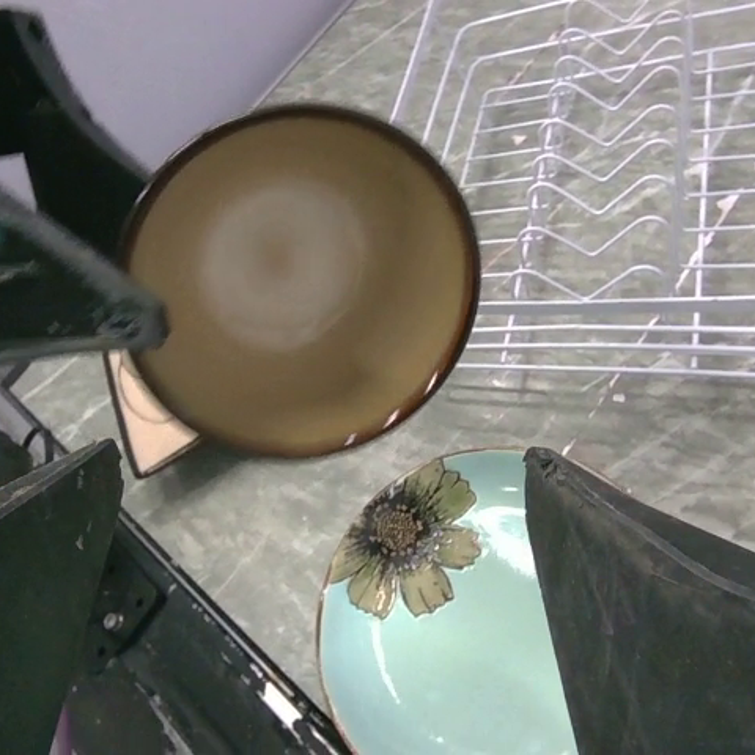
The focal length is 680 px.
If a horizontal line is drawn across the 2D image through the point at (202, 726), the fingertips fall above it.
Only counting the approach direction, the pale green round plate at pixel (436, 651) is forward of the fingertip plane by 5 cm.
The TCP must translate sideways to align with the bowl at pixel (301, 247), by 1 cm to the left.
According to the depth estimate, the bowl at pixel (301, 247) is 22 cm from the camera.
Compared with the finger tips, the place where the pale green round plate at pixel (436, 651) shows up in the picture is lower.
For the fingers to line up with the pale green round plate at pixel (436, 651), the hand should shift 6 cm to the right.
